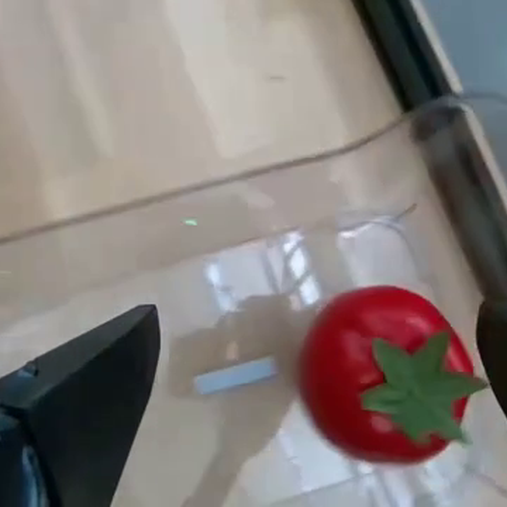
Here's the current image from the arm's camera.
If the picture were flipped upside down, would the green leafy cap at (416, 396) be above the red tomato at (375, 311)? -> yes
After applying np.flipud to the image, which would appear higher, the green leafy cap at (416, 396) or the red tomato at (375, 311)? -> the green leafy cap
